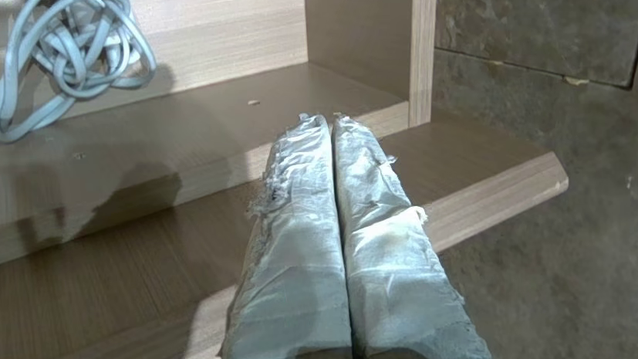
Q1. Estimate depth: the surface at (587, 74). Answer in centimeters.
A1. It's roughly 31.6 cm from the lens.

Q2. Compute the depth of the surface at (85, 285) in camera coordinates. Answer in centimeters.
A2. Roughly 18.8 cm.

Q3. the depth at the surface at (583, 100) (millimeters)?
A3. Somewhere near 323 mm.

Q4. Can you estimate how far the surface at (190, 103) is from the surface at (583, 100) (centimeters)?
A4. Looks like 25.0 cm.

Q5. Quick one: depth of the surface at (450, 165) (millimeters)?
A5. 258 mm.

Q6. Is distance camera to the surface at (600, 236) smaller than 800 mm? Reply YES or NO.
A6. YES

